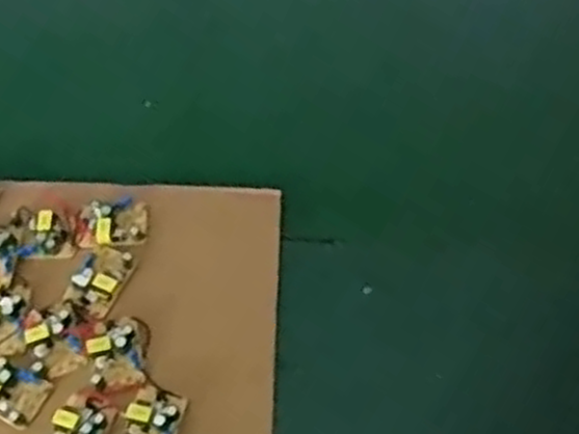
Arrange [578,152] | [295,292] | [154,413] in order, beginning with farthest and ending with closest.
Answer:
[578,152], [295,292], [154,413]

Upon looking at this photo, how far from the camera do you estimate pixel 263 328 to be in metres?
0.586

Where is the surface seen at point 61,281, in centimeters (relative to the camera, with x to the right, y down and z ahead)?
(-16.6, 4.7, 59.8)

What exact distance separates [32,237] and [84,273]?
51 mm

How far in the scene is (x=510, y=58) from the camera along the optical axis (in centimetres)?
80.1

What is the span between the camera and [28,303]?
58.7 centimetres

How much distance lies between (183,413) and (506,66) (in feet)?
1.563

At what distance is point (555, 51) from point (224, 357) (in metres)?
0.467

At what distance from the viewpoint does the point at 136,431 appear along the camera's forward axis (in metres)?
0.544

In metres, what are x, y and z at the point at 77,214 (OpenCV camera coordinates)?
(-0.160, -0.002, 0.617)

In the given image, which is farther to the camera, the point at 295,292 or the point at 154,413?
the point at 295,292

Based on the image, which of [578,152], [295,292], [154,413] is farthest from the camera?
[578,152]

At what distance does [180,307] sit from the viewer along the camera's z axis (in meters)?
0.593

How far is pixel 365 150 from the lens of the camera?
812mm

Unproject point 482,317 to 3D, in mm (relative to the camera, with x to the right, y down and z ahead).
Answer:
(143, 74, 595)

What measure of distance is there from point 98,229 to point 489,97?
0.419m

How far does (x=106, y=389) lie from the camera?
0.558 meters

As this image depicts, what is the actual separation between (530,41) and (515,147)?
0.108 metres

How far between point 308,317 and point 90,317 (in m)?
0.156

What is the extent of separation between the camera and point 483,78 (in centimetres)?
80.4

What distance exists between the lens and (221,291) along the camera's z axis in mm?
598

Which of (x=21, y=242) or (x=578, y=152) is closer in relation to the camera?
(x=21, y=242)

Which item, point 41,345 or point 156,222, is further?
point 156,222
